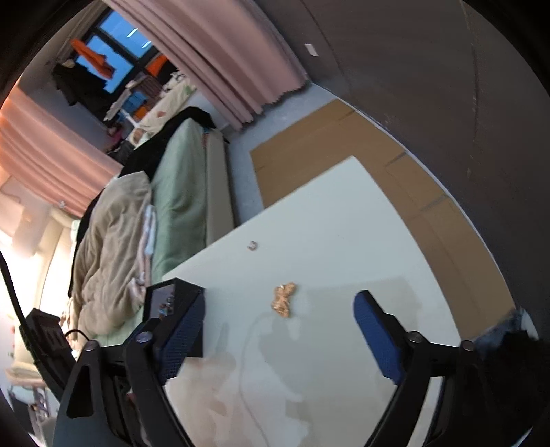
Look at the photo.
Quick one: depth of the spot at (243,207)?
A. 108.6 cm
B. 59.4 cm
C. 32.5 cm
A
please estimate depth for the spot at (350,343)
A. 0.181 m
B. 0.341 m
A
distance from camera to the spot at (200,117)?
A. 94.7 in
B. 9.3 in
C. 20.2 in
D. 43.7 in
D
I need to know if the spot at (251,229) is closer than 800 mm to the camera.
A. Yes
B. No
A
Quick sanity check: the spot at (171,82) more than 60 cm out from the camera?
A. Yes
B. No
A
